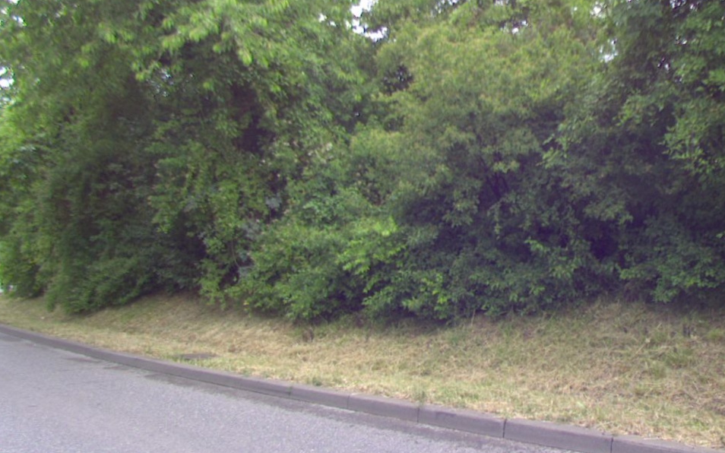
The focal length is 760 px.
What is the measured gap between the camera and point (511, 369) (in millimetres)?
8117

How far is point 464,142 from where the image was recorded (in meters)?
8.69

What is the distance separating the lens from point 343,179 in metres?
13.1

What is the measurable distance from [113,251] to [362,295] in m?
9.70

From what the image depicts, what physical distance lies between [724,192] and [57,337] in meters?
12.8

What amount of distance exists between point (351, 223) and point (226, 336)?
2861 mm

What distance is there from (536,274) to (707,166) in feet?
8.45

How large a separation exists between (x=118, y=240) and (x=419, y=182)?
36.9 ft

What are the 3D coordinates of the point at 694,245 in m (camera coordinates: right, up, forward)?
(3.46, -0.19, 7.52)

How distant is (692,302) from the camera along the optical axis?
7652mm

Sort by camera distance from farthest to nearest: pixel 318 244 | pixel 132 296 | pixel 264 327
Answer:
pixel 132 296, pixel 264 327, pixel 318 244

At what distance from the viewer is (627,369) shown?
722cm

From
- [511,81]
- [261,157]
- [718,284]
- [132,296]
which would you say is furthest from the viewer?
[132,296]

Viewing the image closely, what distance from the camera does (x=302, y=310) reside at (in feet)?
38.6

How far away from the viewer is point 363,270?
10.9 metres

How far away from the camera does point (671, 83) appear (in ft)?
22.6

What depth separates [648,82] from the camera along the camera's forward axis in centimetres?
763

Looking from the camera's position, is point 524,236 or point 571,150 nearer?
point 571,150

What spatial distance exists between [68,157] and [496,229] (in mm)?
12976

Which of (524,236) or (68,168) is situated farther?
(68,168)

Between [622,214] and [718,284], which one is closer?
[718,284]

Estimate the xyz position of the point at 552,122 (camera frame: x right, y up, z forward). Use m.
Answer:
(2.25, 1.20, 8.78)

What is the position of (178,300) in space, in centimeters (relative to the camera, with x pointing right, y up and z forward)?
(-388, -156, 1696)
